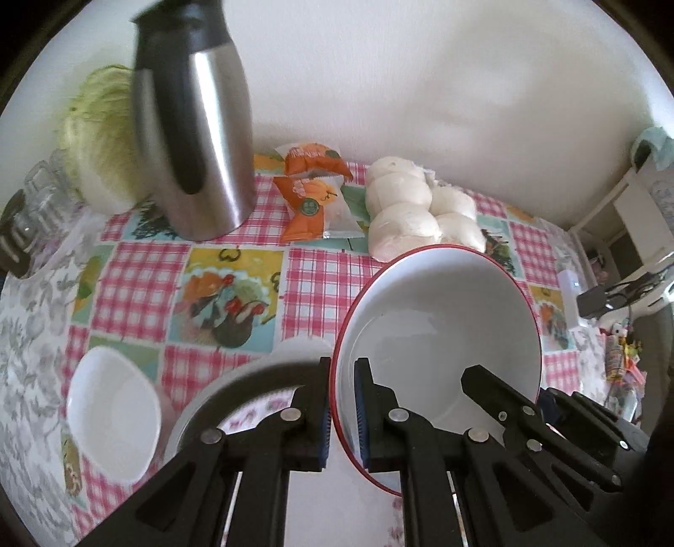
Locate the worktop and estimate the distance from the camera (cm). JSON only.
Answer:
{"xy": [320, 282], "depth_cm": 27.8}

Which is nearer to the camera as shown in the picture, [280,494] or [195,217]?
[280,494]

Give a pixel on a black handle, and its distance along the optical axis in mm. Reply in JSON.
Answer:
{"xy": [184, 140], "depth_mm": 120}

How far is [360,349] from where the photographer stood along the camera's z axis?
0.15 metres

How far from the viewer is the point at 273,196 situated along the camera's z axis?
0.32 m

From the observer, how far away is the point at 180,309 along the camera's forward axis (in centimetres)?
23.5

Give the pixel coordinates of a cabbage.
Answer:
(101, 139)

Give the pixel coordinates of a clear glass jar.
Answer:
(38, 198)

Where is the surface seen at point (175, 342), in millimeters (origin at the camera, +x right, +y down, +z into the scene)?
(-169, 47, 222)

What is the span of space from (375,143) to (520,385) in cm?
39.8

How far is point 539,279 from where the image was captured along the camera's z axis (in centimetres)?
36.1

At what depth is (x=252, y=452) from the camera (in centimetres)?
6.2

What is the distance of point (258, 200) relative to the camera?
0.31 meters

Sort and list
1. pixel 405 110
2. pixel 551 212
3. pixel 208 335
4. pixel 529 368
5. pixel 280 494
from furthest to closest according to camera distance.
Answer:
pixel 551 212
pixel 405 110
pixel 208 335
pixel 529 368
pixel 280 494

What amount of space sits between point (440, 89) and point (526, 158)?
232mm

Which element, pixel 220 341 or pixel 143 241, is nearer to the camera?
pixel 220 341

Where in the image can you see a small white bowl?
(114,417)

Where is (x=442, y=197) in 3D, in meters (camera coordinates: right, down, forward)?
(0.123, -0.121, 0.282)

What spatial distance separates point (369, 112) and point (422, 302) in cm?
32.8

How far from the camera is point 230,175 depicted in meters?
0.22

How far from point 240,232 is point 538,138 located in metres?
0.53

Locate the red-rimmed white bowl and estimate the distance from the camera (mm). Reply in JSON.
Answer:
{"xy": [438, 337], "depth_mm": 157}

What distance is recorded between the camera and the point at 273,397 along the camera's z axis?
0.578 ft
